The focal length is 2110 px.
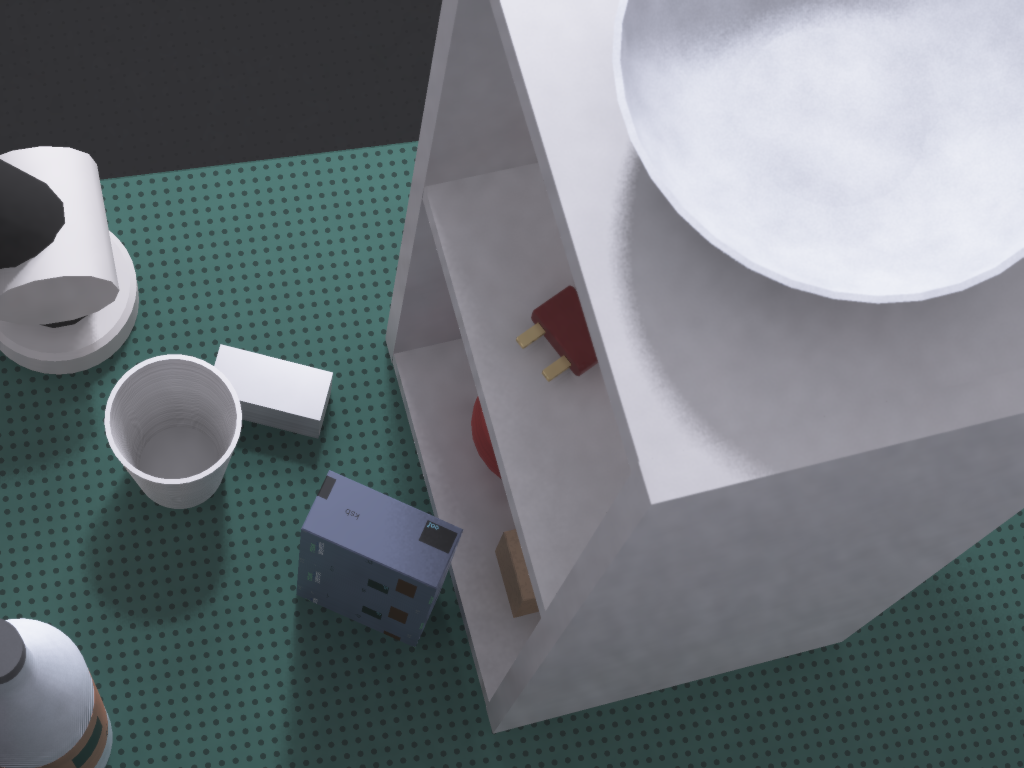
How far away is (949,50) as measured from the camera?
85.7 centimetres

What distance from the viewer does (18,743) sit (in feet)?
3.62

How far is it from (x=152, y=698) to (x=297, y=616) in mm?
104

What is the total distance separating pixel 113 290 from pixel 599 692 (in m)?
0.38

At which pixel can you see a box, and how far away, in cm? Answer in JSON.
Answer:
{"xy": [374, 558], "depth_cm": 118.2}

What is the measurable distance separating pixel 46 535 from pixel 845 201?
68.4 centimetres

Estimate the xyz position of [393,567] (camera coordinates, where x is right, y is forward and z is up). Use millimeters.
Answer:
(-66, 1182, -103)

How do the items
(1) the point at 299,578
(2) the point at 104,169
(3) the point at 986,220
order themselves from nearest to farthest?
(3) the point at 986,220 → (1) the point at 299,578 → (2) the point at 104,169

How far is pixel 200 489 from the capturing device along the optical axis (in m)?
1.30

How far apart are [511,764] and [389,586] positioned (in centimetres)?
17.8

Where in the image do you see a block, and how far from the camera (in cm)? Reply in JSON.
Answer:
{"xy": [277, 390], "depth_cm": 134.5}

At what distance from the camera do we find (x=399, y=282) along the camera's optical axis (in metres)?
1.29

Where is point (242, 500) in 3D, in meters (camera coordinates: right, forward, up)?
(-0.174, 1.363, -0.075)

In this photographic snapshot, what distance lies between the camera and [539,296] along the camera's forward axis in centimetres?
111.2

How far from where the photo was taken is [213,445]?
4.487 feet

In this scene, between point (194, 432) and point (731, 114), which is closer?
point (731, 114)

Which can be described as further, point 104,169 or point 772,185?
point 104,169

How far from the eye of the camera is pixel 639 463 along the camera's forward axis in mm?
796

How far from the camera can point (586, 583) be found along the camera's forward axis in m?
0.94
